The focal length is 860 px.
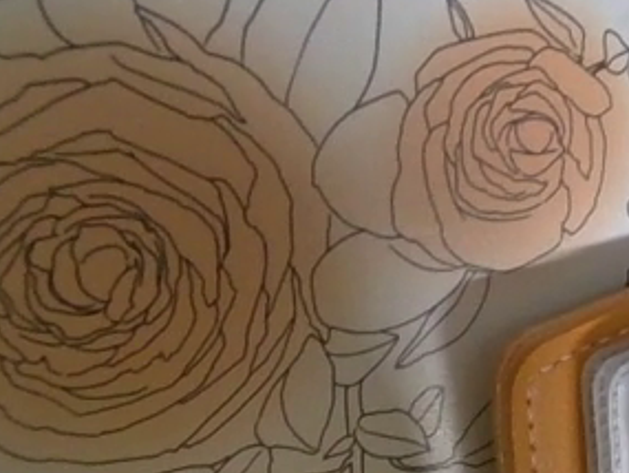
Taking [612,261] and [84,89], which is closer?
[84,89]

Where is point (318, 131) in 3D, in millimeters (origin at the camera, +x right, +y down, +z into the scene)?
(1, -10, 84)

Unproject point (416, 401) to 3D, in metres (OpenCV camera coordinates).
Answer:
(0.011, 0.018, 0.094)

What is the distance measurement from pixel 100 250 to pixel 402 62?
0.108 ft

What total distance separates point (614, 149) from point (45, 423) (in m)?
0.07

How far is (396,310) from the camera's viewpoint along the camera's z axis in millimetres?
90

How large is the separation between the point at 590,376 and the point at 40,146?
5.8 cm

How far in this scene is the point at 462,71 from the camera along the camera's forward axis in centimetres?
8.7

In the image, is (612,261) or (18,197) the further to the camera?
(612,261)

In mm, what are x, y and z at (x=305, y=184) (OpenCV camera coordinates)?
(-1, -5, 84)

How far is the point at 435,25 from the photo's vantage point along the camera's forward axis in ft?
0.28

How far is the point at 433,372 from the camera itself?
9.4cm

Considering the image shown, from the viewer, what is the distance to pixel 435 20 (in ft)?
0.28

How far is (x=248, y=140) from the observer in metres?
0.08

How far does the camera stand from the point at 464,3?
0.280ft

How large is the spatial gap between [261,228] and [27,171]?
20 mm

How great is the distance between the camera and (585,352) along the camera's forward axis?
90 millimetres

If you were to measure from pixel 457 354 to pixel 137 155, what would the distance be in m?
0.04

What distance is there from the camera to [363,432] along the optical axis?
0.09m
